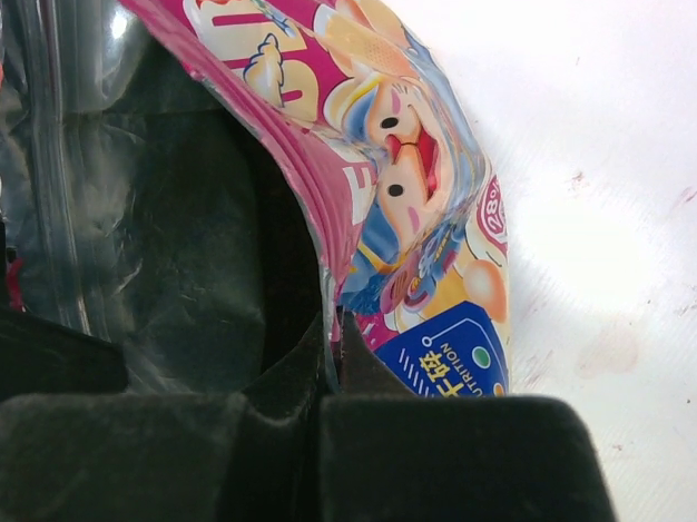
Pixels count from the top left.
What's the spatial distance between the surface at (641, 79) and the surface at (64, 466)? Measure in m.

0.42 m

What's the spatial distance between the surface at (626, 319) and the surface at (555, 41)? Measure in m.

0.23 m

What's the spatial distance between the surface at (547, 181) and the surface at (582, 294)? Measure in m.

0.10 m

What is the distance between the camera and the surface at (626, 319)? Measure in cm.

35 cm

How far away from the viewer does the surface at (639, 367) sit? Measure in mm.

356 mm

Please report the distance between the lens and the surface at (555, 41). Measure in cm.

35 cm

